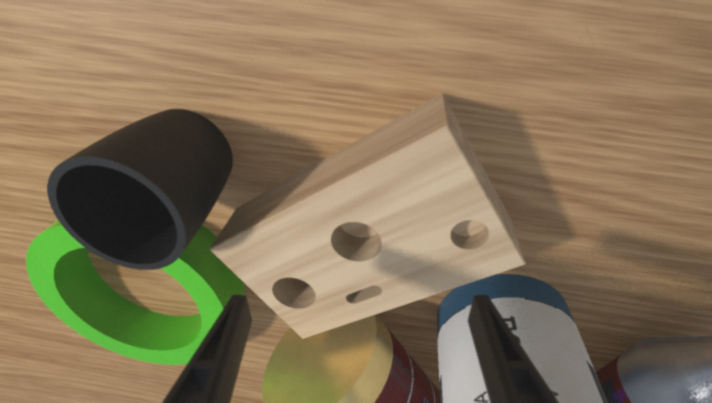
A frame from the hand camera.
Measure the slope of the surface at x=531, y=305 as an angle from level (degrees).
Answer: 90
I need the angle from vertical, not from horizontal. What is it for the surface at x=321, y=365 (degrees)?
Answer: 0
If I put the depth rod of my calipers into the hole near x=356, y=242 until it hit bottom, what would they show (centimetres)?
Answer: 1.5
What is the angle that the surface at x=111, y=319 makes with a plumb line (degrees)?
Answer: 0
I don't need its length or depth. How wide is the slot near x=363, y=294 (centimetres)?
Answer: 0.6
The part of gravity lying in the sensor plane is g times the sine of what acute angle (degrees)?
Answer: 35
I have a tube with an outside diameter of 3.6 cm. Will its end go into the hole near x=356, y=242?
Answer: No
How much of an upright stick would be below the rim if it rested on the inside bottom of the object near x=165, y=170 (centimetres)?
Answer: 4.3
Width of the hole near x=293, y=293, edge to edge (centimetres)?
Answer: 1.9
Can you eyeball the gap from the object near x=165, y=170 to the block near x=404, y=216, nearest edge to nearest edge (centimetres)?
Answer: 1.0
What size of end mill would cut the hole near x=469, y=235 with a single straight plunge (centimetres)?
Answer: 1.3
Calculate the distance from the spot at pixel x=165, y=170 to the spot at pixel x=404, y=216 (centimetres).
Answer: 8.0
